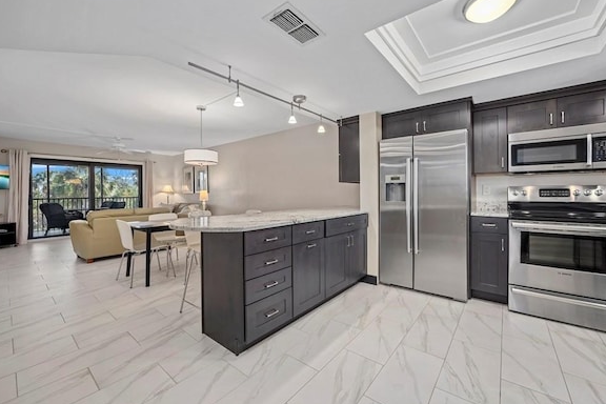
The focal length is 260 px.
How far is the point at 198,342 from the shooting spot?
2.17m

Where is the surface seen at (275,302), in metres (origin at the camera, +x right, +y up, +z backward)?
(-0.23, -0.84, -2.22)

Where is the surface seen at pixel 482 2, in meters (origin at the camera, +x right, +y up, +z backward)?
(1.13, 1.25, -1.66)

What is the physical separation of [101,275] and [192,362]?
114 inches

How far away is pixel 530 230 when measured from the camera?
257cm

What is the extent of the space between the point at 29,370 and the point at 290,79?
9.82 ft

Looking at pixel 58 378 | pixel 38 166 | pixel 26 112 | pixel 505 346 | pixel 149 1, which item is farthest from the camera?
pixel 38 166

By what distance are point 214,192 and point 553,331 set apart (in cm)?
675

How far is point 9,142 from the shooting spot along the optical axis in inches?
248

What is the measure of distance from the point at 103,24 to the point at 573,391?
3.65 meters

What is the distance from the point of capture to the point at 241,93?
3.20 metres

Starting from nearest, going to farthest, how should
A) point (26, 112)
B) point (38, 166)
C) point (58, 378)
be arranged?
point (58, 378) → point (26, 112) → point (38, 166)

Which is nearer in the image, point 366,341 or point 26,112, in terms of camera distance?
point 366,341

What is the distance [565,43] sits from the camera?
202cm

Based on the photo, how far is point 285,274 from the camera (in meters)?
2.31

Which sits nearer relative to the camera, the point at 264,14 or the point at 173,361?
the point at 264,14

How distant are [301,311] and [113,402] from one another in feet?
4.76

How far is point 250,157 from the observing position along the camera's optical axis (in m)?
5.96

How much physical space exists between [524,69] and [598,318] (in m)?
2.23

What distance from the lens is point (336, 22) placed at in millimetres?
1662

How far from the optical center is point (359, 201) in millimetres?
4079

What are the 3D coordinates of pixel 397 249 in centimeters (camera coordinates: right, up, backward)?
(118, -60, -330)

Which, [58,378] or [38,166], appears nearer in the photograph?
[58,378]
